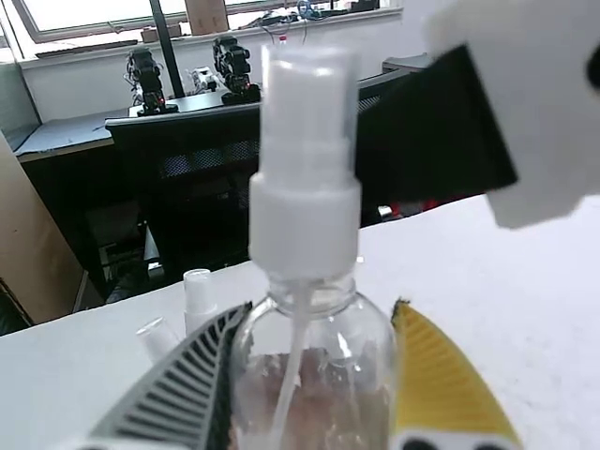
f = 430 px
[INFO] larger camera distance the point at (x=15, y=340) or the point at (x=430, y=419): The point at (x=15, y=340)
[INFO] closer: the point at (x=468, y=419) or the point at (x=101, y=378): The point at (x=468, y=419)
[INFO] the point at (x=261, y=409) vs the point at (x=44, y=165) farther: The point at (x=44, y=165)
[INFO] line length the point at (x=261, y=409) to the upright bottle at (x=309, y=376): 0.7 inches
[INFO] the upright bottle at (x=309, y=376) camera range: 4.7 inches
